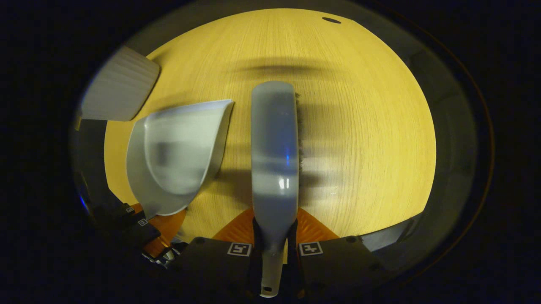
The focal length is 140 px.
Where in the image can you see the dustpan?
[177,156]

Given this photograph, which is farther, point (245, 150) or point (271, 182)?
point (245, 150)

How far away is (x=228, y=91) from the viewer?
13.9 cm

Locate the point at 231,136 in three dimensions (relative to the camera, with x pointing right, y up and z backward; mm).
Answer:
(-44, 23, -143)

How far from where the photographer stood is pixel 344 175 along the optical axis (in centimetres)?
13.2

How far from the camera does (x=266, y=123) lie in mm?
93

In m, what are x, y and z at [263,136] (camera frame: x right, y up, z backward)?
(-0.006, 0.015, -0.094)

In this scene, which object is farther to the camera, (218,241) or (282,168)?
(282,168)

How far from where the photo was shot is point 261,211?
92 mm

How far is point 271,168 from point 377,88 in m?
0.179

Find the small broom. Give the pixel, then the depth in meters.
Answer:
(273, 147), 0.093 meters

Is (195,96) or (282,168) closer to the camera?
(282,168)

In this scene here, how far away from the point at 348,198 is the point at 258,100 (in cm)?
14.9

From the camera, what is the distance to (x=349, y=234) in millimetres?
136

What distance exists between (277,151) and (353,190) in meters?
0.111

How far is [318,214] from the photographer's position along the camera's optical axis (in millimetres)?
139

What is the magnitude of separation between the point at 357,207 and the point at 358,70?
20.3 cm

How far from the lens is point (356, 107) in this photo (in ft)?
0.407

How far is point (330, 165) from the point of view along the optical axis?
13.4 centimetres
